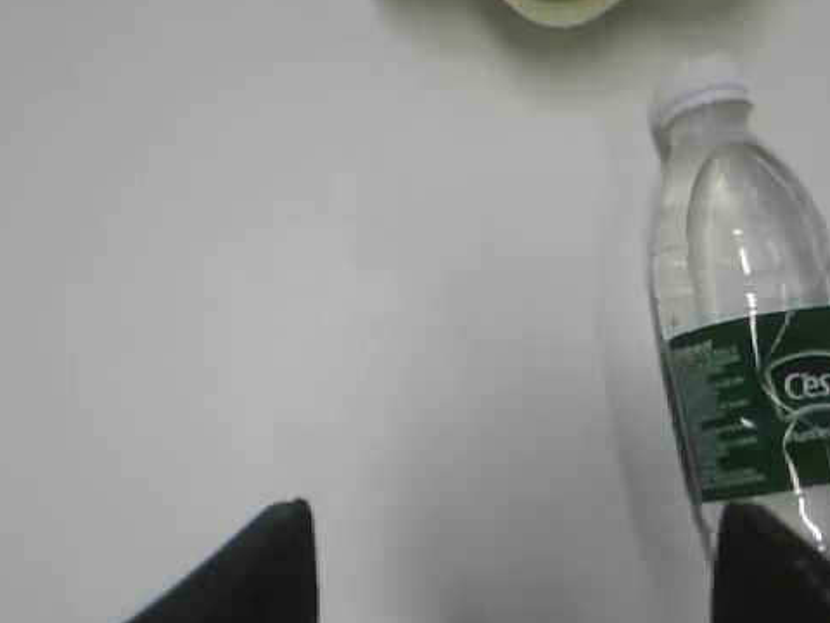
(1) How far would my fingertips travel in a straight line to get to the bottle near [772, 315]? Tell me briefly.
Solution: Looks like 16.4 centimetres.
